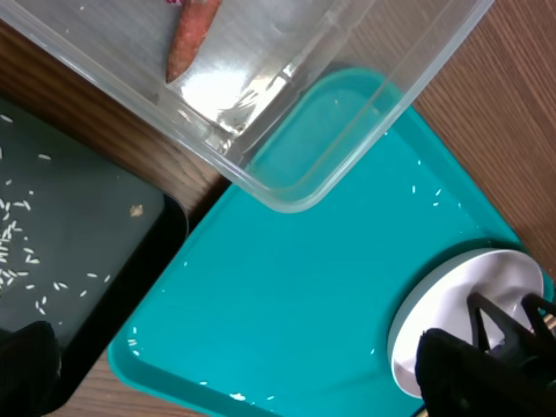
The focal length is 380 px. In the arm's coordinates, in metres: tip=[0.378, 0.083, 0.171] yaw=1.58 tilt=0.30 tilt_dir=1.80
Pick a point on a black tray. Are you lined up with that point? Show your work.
Black tray: pixel (89, 238)
Going straight down, the gripper lands at: (161, 162)
Error right in the picture ≈ -0.052 m
Error up in the picture ≈ -0.049 m
Picture right, in the arm's axes = (cos(yaw), sin(yaw)) = (cos(1.58), sin(1.58)) = (-0.009, 1.000)
Picture up, in the arm's axes = (-sin(yaw), cos(yaw)) = (-1.000, -0.009)
Move = error right * picture right + error up * picture up = -0.052 * (-0.009, 1.000) + (-0.049) * (-1.000, -0.009) = (0.049, -0.052) m
Goal = tip + move = (0.378, 0.083) + (0.049, -0.052) = (0.427, 0.031) m
Distance to move = sqrt(0.049^2 + (-0.052)^2) = 0.071 m
Lined up (within 0.02 m)? 0.071 >= 0.02, so no
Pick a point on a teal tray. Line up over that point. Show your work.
Teal tray: pixel (251, 339)
Going straight down, the gripper lands at: (161, 162)
Error right in the picture ≈ 0.067 m
Error up in the picture ≈ -0.167 m
Picture right, in the arm's axes = (cos(yaw), sin(yaw)) = (cos(1.58), sin(1.58)) = (-0.009, 1.000)
Picture up, in the arm's axes = (-sin(yaw), cos(yaw)) = (-1.000, -0.009)
Move = error right * picture right + error up * picture up = 0.067 * (-0.009, 1.000) + (-0.167) * (-1.000, -0.009) = (0.166, 0.069) m
Goal = tip + move = (0.378, 0.083) + (0.166, 0.069) = (0.544, 0.152) m
Distance to move = sqrt(0.166^2 + 0.069^2) = 0.180 m
Lined up before the move (within 0.02 m)? 0.180 >= 0.02, so no
